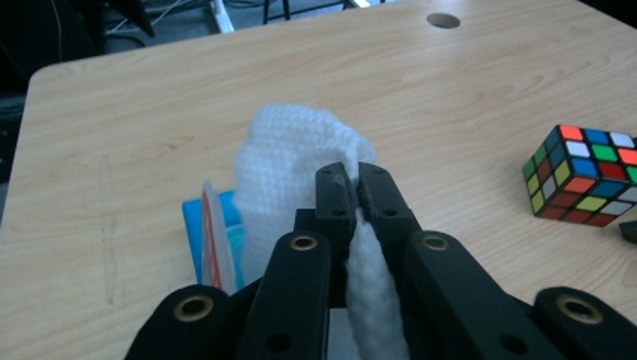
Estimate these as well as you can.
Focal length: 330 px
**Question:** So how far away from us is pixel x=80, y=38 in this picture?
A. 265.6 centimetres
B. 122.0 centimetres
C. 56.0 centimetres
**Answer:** B. 122.0 centimetres

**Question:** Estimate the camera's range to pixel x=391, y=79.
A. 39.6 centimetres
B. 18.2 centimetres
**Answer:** A. 39.6 centimetres

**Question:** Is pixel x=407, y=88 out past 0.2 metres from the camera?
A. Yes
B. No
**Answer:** A. Yes

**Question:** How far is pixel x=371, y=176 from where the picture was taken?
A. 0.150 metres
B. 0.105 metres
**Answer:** B. 0.105 metres

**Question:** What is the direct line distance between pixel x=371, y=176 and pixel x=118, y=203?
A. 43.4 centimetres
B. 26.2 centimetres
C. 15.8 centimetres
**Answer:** B. 26.2 centimetres

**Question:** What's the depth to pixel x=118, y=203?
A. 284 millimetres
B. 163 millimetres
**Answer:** A. 284 millimetres

